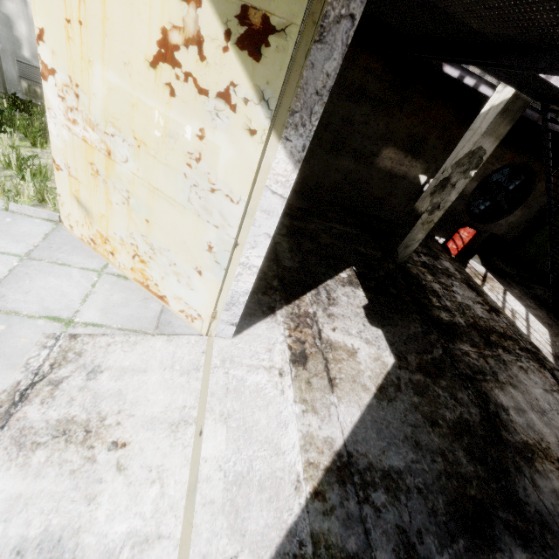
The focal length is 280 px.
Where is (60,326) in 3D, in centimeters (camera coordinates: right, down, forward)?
(-274, 58, 350)

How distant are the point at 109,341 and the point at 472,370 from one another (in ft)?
19.5

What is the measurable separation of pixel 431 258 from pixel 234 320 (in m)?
7.43

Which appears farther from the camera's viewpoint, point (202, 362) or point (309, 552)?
point (202, 362)

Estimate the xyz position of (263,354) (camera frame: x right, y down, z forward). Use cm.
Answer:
(-22, 100, 376)

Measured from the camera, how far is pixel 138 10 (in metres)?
2.19

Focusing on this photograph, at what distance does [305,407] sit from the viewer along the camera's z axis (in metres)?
3.39

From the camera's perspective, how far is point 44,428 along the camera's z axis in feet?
8.57

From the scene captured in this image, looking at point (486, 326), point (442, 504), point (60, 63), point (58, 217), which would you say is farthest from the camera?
point (486, 326)

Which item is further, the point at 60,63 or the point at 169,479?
the point at 60,63

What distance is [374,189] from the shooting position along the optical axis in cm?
919

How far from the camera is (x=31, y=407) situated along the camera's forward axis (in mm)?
2732

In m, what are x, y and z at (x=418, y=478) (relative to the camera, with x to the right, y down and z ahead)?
(1.61, 2.29, 3.22)

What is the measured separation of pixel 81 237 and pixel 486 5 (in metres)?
5.32

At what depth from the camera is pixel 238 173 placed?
7.80 ft

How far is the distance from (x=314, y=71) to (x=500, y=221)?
11.7m

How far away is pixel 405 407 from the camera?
3.93 meters

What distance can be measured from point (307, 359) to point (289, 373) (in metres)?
0.39

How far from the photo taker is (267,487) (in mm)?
2635

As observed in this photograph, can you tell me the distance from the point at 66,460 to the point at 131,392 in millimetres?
712

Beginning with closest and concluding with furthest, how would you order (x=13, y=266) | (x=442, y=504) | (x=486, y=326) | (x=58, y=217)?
(x=442, y=504) → (x=13, y=266) → (x=58, y=217) → (x=486, y=326)

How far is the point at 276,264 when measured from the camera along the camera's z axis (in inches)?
215

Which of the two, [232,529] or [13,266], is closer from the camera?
[232,529]
